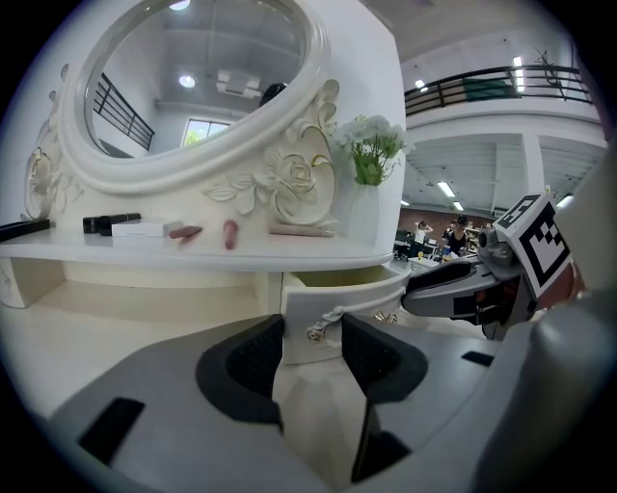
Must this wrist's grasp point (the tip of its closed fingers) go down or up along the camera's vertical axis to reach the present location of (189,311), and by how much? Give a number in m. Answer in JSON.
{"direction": "down", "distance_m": 0.029}

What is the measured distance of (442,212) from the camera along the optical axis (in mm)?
3655

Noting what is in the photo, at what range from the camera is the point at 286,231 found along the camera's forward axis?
9.05 inches

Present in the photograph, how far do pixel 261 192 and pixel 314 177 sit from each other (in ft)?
0.323

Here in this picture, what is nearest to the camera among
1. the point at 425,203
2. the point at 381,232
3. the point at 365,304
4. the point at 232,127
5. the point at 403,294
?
the point at 365,304

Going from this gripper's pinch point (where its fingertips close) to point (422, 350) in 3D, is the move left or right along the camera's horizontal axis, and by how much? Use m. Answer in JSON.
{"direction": "right", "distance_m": 0.040}

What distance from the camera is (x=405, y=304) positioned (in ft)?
0.413

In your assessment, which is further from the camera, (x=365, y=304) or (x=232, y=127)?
(x=232, y=127)

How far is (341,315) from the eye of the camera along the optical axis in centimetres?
9.9

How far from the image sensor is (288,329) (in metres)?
0.096

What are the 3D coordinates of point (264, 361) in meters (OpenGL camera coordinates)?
(-0.026, -0.067, -0.069)

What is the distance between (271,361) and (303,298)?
1.80 inches

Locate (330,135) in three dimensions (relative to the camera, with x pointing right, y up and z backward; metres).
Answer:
(0.037, 0.206, -0.234)

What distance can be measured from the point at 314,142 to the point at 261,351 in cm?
28.9

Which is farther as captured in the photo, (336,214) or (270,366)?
(336,214)

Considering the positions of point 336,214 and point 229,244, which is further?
point 336,214

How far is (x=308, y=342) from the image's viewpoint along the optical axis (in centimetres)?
10.0

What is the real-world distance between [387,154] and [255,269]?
335mm

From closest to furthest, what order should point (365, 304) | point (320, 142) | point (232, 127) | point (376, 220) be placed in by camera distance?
1. point (365, 304)
2. point (232, 127)
3. point (320, 142)
4. point (376, 220)

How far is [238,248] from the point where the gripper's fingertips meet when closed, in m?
0.087

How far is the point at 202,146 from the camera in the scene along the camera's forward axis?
0.142 metres

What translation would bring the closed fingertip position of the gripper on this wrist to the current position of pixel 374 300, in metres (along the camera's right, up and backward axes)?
(0.046, 0.006, -0.003)

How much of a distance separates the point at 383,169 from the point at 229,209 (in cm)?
30.7

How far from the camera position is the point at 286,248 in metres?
0.146

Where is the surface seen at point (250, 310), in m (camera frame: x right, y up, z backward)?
(-0.078, -0.086, -0.173)

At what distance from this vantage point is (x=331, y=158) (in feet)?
0.823
